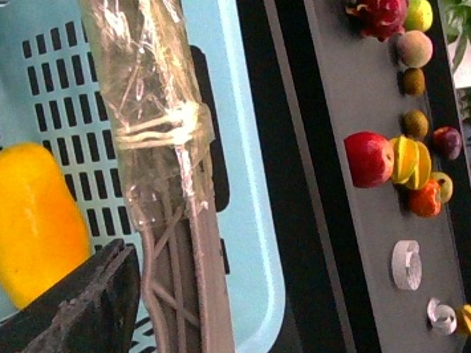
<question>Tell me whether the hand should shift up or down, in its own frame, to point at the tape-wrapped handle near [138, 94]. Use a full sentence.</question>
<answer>For pointing at the tape-wrapped handle near [138, 94], the required vertical shift in gripper coordinates is up.</answer>
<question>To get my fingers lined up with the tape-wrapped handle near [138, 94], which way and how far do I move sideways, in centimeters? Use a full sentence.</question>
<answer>To be in line with the tape-wrapped handle near [138, 94], the fingertips should slide 3.9 cm left.</answer>
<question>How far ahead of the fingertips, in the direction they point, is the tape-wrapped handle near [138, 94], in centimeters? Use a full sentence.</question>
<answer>Counting only the direction the gripper points, the tape-wrapped handle near [138, 94] is ahead of the jaw tips by 1.6 cm.</answer>
